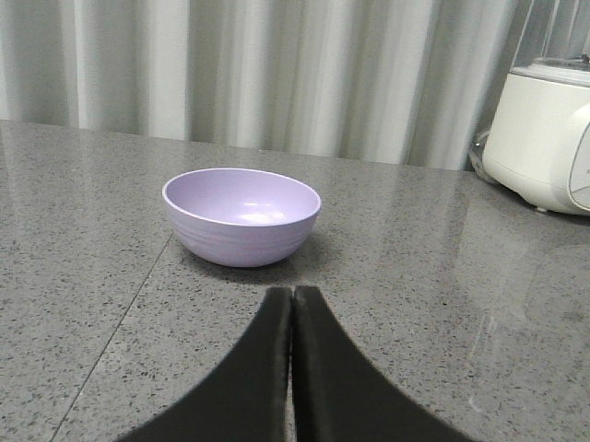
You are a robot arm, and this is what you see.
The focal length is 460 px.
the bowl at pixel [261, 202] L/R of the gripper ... Left
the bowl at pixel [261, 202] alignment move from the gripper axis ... Left 29 mm, down 86 mm
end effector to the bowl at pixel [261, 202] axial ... 321 mm
